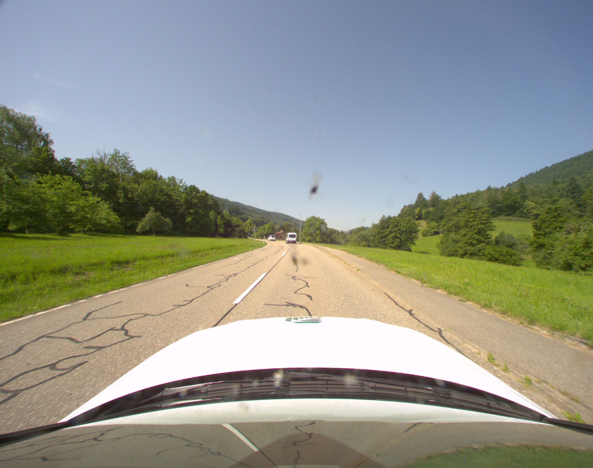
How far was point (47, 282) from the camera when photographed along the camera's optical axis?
6040mm

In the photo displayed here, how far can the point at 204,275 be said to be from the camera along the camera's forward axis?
8598 mm

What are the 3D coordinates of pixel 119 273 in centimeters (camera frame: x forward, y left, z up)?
(824, 672, -149)

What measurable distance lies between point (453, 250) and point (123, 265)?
93998 mm

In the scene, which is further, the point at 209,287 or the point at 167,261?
the point at 167,261

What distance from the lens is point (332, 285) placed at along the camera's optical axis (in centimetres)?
662

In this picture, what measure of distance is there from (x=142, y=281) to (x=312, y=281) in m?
5.65

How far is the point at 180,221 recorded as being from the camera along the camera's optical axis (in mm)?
61030

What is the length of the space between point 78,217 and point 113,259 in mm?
28966

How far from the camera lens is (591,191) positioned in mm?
43313

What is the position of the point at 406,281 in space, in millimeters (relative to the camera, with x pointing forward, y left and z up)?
(7283, -3464, -1577)

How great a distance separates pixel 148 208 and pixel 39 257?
54.6 metres

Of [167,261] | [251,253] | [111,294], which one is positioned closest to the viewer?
[111,294]

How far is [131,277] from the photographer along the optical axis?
25.7 ft

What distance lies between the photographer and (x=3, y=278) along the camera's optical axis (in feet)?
18.6

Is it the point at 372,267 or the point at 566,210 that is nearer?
the point at 372,267

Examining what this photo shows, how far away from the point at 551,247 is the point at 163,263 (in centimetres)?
3099

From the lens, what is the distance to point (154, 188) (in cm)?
5724

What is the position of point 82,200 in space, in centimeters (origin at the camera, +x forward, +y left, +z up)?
(2678, 2629, 386)

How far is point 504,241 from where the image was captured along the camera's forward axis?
251 feet

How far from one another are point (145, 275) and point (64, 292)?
7.55ft

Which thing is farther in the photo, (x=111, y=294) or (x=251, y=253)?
(x=251, y=253)

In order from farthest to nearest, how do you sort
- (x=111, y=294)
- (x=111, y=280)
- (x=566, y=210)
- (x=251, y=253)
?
(x=566, y=210), (x=251, y=253), (x=111, y=280), (x=111, y=294)
